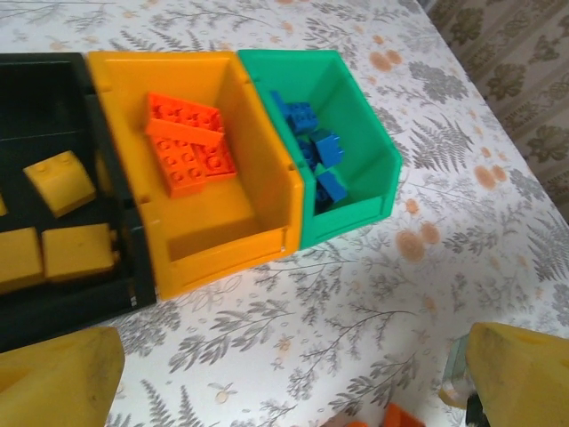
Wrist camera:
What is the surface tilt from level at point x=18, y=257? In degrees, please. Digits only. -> 2
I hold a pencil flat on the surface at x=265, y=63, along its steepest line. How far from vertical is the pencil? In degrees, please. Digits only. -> 7
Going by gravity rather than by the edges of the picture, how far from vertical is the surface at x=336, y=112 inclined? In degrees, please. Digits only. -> 1
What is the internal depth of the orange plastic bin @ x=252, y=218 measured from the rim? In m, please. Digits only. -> 0.08
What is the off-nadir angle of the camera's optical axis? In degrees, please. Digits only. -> 34
